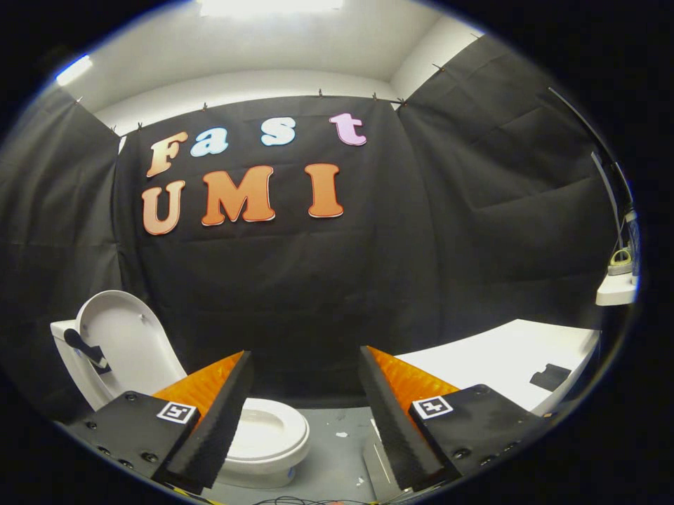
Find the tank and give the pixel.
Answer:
(68, 358)

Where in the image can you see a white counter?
(503,360)

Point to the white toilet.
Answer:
[272, 439]

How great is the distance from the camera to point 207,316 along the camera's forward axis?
1.026 m

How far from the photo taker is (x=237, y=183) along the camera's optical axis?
1.112 metres

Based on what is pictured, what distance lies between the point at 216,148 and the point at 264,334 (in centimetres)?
126.8

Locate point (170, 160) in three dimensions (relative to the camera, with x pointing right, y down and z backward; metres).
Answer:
(-1.050, -0.714, -1.091)

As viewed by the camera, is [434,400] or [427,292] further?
[427,292]

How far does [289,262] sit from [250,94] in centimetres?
149.2

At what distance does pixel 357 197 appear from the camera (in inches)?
46.10

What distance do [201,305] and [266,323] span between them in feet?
1.225

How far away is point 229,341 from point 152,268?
67.7 cm

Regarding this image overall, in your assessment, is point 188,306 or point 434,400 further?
point 188,306

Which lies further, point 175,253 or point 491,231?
point 175,253

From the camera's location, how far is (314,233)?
1126mm

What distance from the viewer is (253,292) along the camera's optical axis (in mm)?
1056

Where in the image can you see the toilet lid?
(126, 337)

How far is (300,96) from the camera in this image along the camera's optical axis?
1244 millimetres

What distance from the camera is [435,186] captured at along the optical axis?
1107mm

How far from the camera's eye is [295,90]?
1.271 meters

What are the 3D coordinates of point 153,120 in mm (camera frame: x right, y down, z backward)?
(-1459, -1325, -1128)
